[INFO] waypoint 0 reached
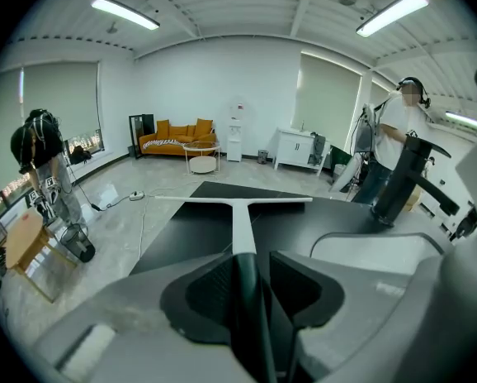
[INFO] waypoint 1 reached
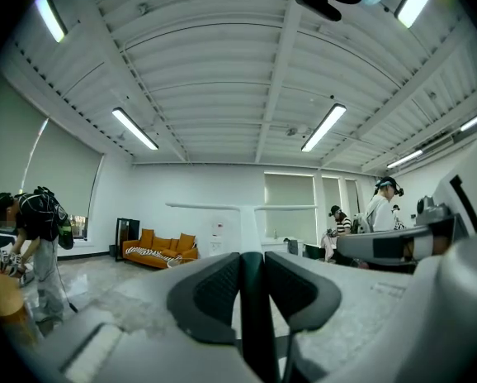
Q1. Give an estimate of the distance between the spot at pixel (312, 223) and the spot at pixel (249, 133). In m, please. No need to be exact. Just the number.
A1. 2.6

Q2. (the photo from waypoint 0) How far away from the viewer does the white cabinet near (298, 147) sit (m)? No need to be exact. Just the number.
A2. 2.0

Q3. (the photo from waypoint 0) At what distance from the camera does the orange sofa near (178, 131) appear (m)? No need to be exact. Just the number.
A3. 2.4

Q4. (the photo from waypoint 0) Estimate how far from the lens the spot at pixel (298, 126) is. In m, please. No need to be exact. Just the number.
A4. 2.2

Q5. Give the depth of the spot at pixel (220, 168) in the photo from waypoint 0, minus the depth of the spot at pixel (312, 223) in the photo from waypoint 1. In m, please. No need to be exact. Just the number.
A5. -0.7

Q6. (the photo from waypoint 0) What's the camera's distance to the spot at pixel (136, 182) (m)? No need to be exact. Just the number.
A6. 1.6

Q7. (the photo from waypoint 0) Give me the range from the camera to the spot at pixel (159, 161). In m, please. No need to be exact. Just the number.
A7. 2.3

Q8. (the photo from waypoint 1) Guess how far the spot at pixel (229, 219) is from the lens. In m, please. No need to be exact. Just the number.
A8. 2.8

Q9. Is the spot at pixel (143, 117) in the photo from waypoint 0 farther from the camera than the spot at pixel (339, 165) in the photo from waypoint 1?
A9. no

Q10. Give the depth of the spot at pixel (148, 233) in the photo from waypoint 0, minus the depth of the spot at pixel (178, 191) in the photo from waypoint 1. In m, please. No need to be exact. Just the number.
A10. -2.0

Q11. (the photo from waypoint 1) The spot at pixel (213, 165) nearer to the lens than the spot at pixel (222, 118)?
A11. no

